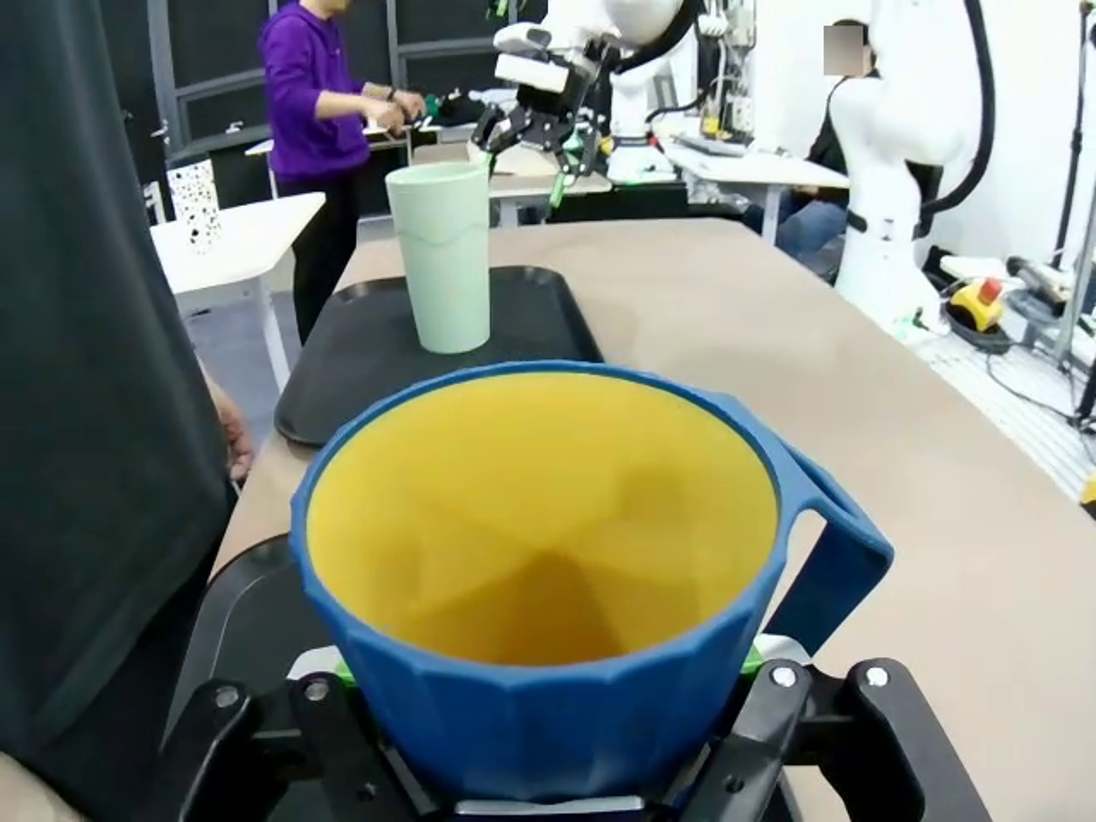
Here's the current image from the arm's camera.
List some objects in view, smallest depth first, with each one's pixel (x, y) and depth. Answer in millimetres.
1. black tray: [256, 619], 287 mm
2. light green cup: [439, 211], 465 mm
3. black tray: [363, 350], 552 mm
4. white side table: [256, 237], 1008 mm
5. white side table: [528, 177], 1791 mm
6. white side table: [774, 172], 1855 mm

